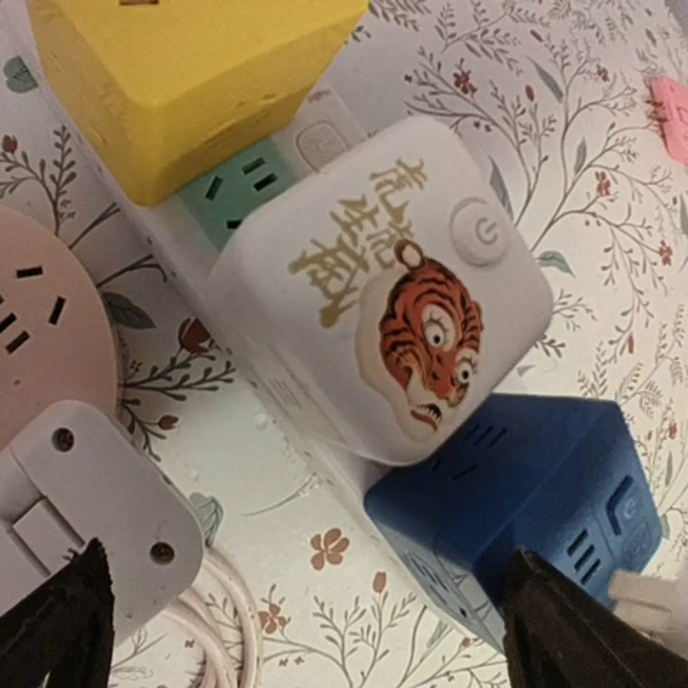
fingertip line-up move for the blue cube located at (510, 502): right 47 mm, up 9 mm
pre-approach fingertip alignment for the flat white plug located at (66, 509): left 57 mm, up 6 mm
distance from camera to the flat white plug located at (66, 509): 102 mm
forward reach from the fingertips to the blue cube located at (510, 502): 13 mm
